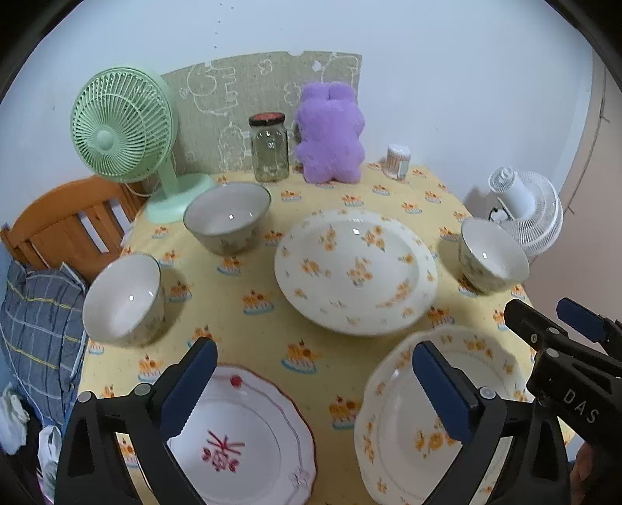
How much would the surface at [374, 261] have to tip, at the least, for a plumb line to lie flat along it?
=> 84°
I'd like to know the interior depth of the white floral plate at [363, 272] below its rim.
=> 29 mm
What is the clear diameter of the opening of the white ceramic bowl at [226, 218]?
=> 116 mm
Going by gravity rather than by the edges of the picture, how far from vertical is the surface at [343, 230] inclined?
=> 53°
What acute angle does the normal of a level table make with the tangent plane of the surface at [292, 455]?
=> 42°
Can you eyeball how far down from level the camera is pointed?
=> 46°
